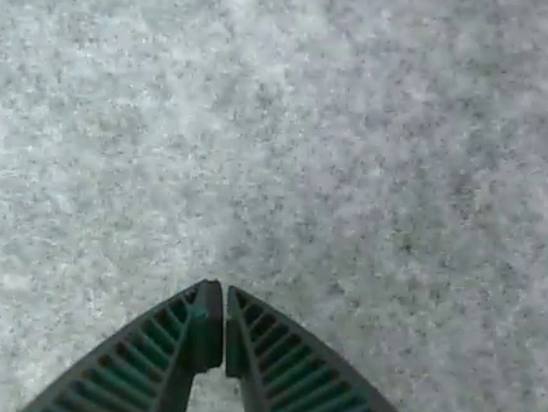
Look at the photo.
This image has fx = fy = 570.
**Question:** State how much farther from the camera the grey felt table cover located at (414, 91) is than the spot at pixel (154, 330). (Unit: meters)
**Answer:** 0.029 meters

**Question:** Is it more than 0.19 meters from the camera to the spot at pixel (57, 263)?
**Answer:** No

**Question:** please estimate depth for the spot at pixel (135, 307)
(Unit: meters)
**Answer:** 0.137 meters

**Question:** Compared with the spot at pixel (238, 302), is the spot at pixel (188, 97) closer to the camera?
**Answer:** No

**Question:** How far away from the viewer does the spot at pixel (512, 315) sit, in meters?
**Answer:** 0.137 meters

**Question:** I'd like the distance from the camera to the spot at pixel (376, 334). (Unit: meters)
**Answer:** 0.136 meters

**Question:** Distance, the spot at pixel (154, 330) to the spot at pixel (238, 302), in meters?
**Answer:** 0.019 meters

